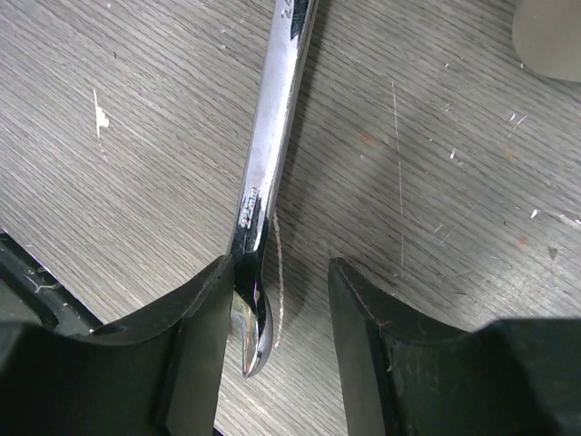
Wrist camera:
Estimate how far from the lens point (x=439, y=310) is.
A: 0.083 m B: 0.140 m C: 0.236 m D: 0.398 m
B
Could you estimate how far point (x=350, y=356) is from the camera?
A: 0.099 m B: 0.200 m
A
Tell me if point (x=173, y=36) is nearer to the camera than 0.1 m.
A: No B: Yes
A
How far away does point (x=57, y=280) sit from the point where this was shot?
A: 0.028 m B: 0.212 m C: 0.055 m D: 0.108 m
B
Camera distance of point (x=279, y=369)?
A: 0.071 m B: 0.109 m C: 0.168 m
C
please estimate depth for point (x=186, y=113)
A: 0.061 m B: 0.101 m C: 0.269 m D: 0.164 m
D
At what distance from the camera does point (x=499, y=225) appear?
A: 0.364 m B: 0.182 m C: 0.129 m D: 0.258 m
C
